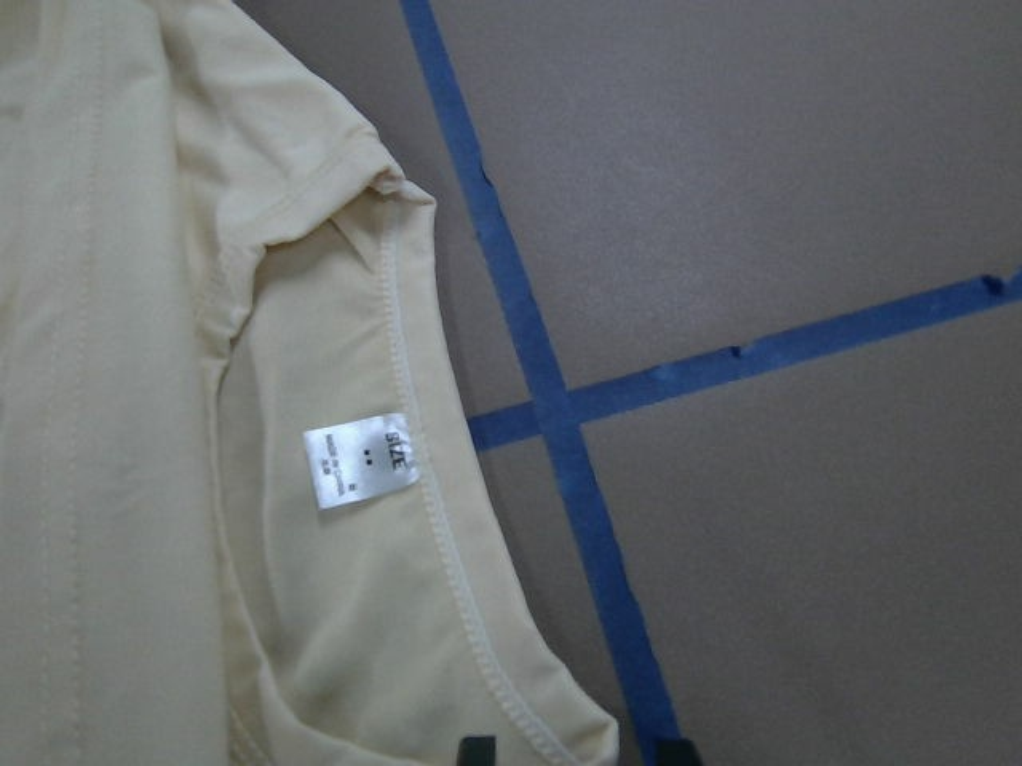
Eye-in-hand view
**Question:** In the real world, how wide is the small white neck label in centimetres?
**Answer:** Roughly 2.6 centimetres

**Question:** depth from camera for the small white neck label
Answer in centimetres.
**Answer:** Roughly 19.0 centimetres

